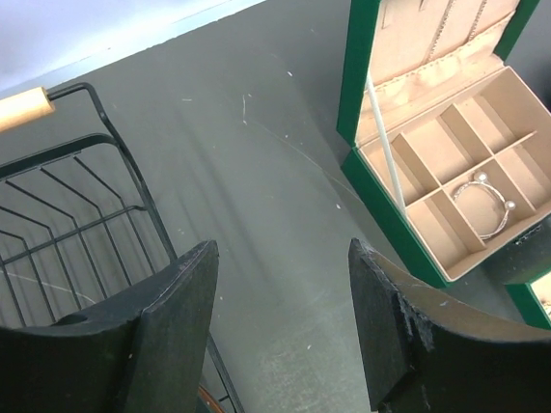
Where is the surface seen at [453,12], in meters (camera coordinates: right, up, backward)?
(0.167, 0.183, -0.346)

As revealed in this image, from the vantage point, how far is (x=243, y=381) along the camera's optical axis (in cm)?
38.8

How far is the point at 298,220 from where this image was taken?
43.9 centimetres

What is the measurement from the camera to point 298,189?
44.9cm

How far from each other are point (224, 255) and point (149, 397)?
1.137ft

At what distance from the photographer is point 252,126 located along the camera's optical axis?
18.38 inches

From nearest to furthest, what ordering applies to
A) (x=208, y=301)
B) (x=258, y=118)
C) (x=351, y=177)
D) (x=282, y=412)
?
(x=208, y=301)
(x=282, y=412)
(x=351, y=177)
(x=258, y=118)

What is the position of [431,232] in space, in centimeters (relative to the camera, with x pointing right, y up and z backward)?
(18.3, -3.0, -43.8)

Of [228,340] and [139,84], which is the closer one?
[228,340]

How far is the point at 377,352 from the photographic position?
0.337 ft

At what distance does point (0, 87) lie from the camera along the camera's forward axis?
462 mm

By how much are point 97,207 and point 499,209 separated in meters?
0.470

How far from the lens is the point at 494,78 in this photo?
0.459 m

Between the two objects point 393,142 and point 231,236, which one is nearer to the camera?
point 231,236

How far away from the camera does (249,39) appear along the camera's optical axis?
19.72 inches

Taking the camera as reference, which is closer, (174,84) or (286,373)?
(286,373)

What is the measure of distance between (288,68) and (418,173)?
21.4cm

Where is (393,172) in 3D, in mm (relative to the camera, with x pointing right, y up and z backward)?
(113, 33, -359)

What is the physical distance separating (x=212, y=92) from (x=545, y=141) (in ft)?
1.348

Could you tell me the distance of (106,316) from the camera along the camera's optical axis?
3.01 inches

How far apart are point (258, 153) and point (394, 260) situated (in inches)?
8.00

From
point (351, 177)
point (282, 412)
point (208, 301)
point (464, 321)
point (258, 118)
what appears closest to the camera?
point (464, 321)

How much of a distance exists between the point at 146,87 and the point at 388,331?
18.22 inches
